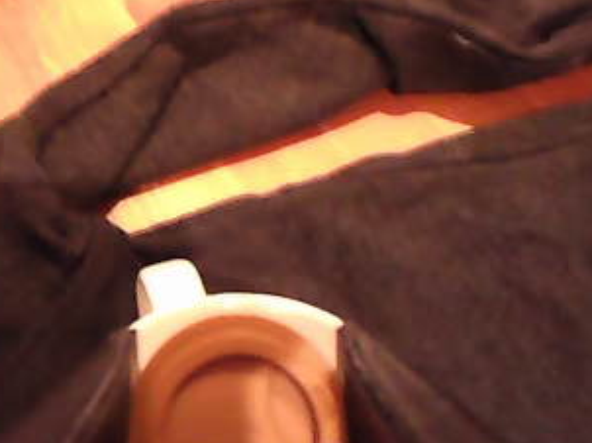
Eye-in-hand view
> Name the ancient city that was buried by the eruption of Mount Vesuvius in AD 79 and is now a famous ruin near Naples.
Pompeii
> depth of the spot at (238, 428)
10.5 cm
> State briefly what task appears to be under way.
Possibly moving a cup-like object
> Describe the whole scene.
Dark, wrinkled fabric covers most of the view, with a long opening showing a bright, light-coloured surface and a reddish strip beside it. At the bottom is a white, cup-like object with a handle and an orange-brown round interior. A pale orange surface shows in the top left corner.
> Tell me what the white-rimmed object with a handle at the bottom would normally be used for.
It looks like a mug, which is normally used for holding drinks.
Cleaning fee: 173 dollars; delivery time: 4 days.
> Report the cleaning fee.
The cleaning fee is 173 dollars.
